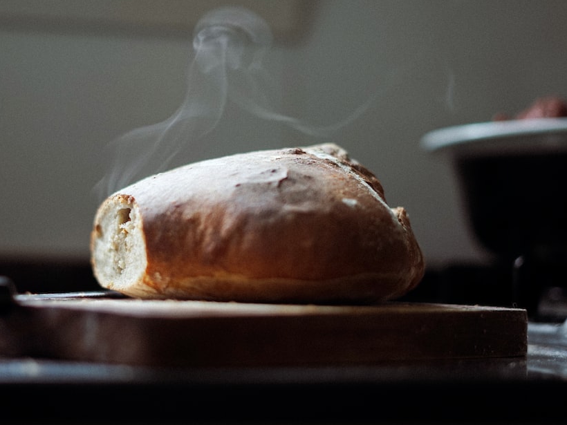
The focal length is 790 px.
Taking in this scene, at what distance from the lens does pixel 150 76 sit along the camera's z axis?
5.23ft

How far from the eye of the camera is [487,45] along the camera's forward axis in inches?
66.3

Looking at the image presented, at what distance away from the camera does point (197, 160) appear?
159 cm

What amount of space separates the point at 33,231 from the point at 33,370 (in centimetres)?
113

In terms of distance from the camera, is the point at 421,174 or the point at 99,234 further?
the point at 421,174

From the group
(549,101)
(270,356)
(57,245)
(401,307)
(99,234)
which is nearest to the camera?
(270,356)

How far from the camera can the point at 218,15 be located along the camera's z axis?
157 centimetres

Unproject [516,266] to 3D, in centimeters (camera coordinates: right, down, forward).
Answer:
(29, 7, 101)

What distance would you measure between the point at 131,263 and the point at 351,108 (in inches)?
39.7

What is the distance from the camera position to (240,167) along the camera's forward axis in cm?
68

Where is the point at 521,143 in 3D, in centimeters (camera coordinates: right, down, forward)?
(32, -9, 108)

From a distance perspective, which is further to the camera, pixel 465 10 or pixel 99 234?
pixel 465 10

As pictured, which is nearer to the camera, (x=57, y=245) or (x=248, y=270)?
(x=248, y=270)

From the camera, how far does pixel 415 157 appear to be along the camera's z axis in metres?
1.66

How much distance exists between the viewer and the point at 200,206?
2.10 ft

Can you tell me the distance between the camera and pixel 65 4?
1.52m

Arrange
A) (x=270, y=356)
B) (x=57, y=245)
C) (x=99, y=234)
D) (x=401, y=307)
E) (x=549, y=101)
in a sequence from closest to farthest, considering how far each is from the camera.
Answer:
1. (x=270, y=356)
2. (x=401, y=307)
3. (x=99, y=234)
4. (x=549, y=101)
5. (x=57, y=245)

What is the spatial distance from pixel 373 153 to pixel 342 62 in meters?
0.20

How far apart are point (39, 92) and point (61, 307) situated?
110 centimetres

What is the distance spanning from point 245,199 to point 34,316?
0.19 meters

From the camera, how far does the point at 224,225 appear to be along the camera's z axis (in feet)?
2.04

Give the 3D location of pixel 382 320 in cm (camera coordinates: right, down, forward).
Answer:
(7, 8, 57)

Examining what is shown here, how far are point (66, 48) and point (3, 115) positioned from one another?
0.60 ft
